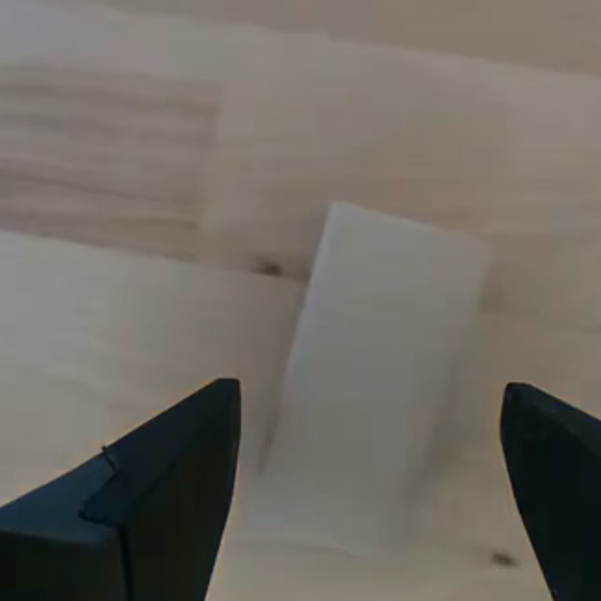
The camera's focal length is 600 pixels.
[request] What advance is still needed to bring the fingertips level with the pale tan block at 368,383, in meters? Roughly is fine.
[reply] 0.02 m.
